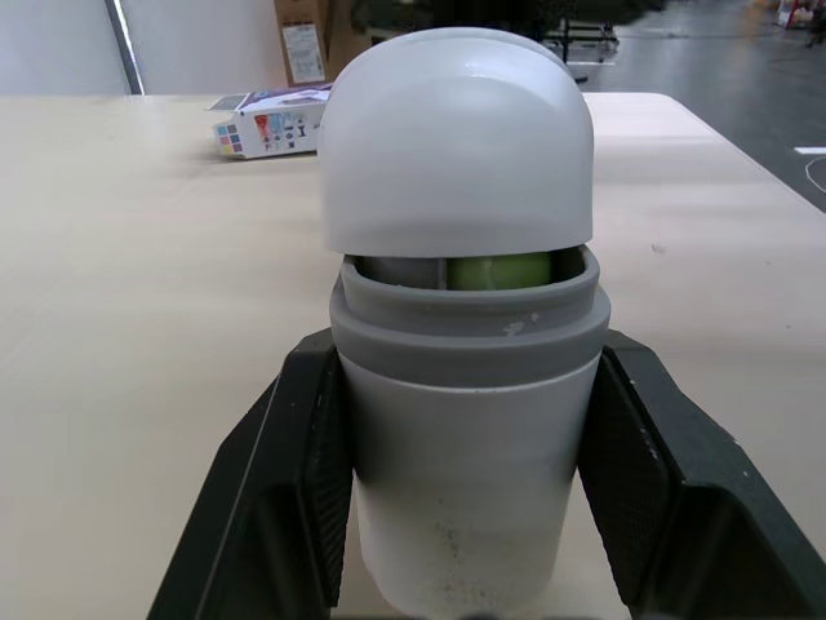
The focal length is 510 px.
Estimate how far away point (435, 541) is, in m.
0.080
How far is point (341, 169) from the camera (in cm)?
6.8
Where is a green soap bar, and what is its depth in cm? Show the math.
Pixel: (518, 270)
Edge pixels: (446, 276), (550, 269)
Size in the image = sqrt((550 - 446)**2 + (276 - 269)**2) = 104 px
Real size ~ 1.5 cm
Distance from the camera = focal length * real size / size in the image = 510 * 1.5 / 104 = 7.4 cm
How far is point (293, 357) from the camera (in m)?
0.077
